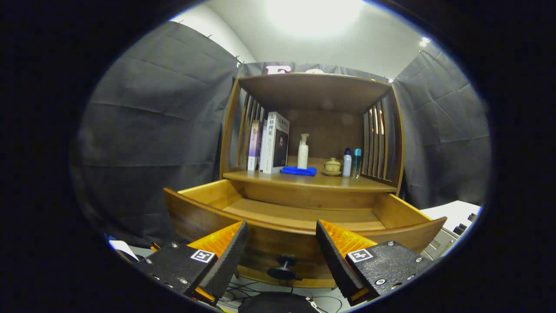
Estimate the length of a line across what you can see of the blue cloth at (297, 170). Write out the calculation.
Real size ~ 13.9 cm
Edge pixels: (281, 170), (315, 171)
Size in pixels = sqrt((315 - 281)**2 + (171 - 170)**2) = 34 px
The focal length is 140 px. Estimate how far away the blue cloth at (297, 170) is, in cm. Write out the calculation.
Distance from the camera = focal length * real size / size in pixels = 140 * 13.9 / 34 = 57.2 cm
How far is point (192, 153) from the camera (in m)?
0.85
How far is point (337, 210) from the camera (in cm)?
43.2
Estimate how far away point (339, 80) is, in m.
0.37
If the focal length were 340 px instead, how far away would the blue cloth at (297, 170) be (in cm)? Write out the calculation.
Distance from the camera = focal length * real size / size in pixels = 340 * 13.9 / 34 = 139.0 cm
